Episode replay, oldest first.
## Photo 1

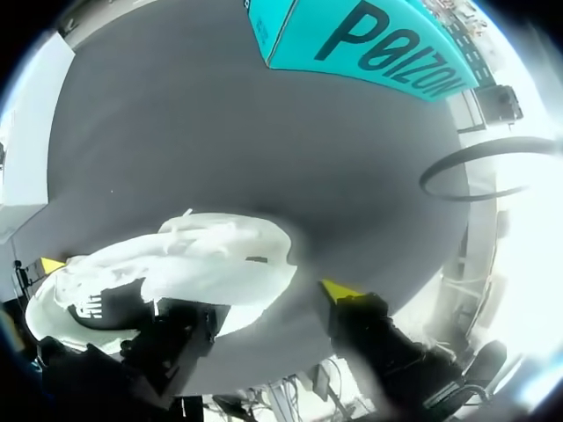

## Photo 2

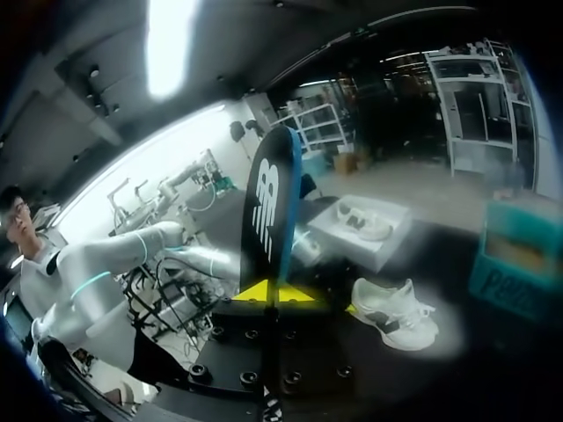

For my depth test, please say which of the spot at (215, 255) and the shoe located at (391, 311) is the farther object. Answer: spot at (215, 255)
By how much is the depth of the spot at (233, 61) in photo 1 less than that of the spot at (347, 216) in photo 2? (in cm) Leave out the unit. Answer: 61.9
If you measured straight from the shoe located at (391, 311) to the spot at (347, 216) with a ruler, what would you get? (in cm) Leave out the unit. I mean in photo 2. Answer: 49.6
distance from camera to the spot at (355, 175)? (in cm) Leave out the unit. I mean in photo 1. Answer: 20.7
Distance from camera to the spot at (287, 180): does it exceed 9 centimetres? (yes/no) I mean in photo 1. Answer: yes
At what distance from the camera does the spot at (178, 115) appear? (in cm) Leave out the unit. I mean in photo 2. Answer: 363.8
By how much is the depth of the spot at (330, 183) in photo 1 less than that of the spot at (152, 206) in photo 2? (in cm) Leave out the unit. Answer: 125.4
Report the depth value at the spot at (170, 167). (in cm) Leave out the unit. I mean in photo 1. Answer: 15.4
